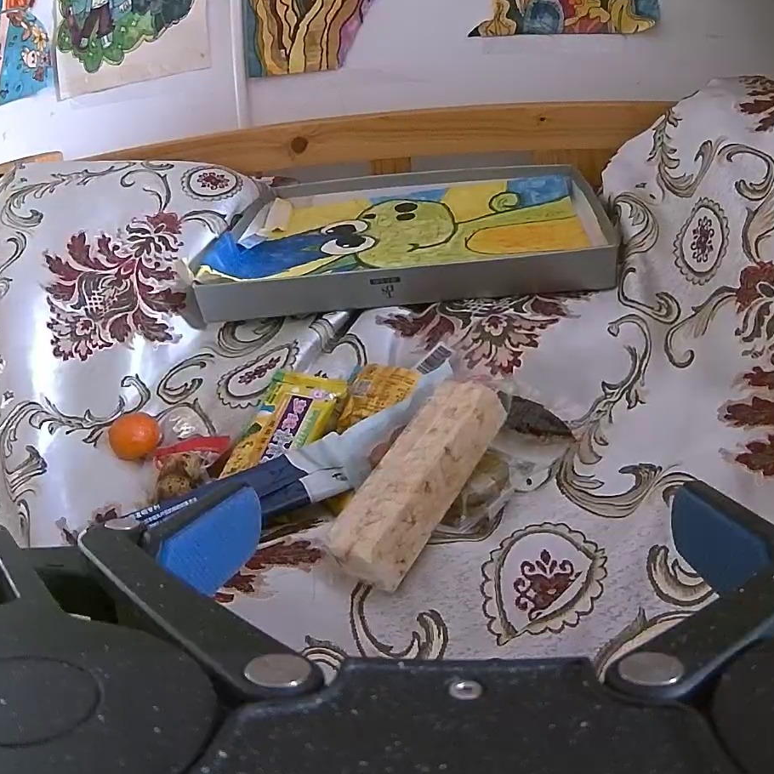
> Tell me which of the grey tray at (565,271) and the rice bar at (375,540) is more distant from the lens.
the grey tray
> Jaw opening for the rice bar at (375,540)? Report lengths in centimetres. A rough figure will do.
Around 4 cm across.
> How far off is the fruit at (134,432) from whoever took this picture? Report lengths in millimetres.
The camera is 394 mm from the fruit at (134,432).
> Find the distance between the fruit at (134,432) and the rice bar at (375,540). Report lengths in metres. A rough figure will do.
Estimated: 0.22 m.
